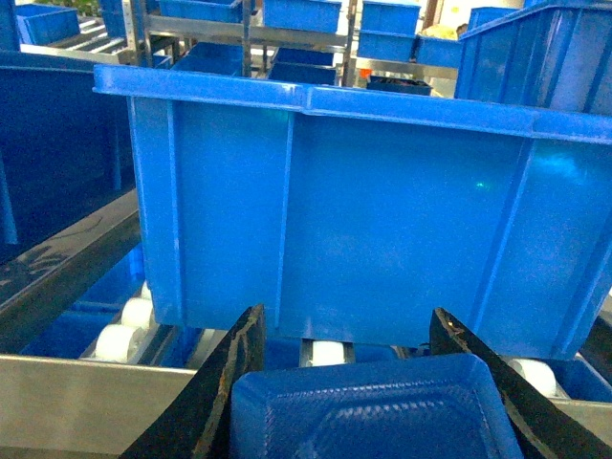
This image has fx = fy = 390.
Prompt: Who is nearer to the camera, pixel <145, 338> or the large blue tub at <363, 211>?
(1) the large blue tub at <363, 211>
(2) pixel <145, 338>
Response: 1

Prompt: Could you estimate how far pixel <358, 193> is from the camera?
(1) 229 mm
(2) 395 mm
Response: 1

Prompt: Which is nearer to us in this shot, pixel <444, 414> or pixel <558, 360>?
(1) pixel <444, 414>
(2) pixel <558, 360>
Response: 1

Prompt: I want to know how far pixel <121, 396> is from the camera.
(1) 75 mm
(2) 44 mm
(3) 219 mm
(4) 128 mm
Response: 3

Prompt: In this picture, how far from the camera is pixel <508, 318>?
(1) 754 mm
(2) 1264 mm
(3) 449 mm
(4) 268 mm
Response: 4

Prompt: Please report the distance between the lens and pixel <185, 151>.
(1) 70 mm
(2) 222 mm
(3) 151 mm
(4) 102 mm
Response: 2

